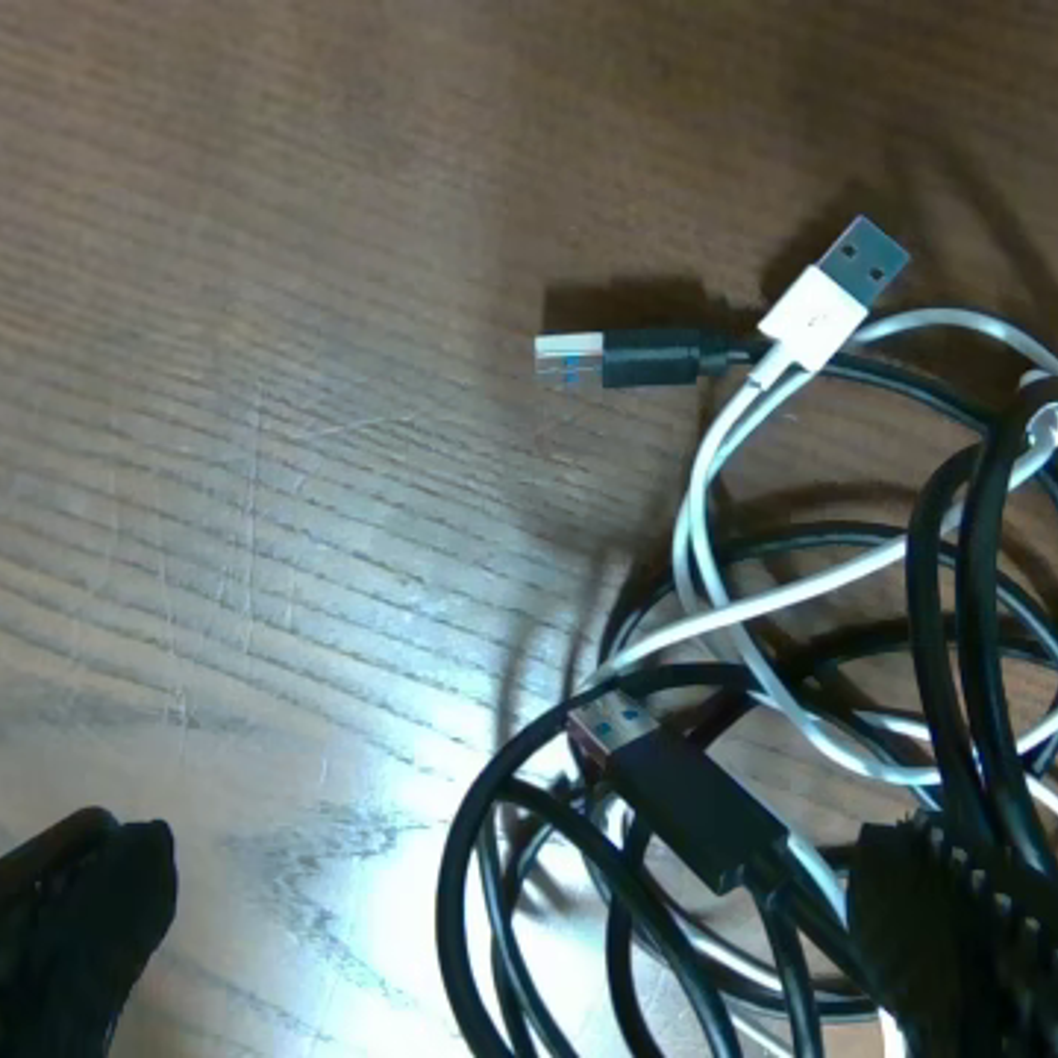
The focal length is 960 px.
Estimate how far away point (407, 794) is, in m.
0.212
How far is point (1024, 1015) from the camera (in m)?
0.073
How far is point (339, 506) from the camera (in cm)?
19.5
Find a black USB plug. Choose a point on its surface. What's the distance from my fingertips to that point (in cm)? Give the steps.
Where the fingertips would meet: at (506, 868), depth ≈ 9.5 cm
Black USB plug: at (715, 824), depth ≈ 14.4 cm
Forward = object depth - fingertip depth = 14.4 - 9.5 = 4.9 cm
Right of the fingertips ≈ 3.1 cm
Down from the fingertips ≈ 1.1 cm
Distance = sqrt(forward^2 + right^2 + down^2) = sqrt(4.9^2 + 3.1^2 + 1.1^2) = 5.9 cm
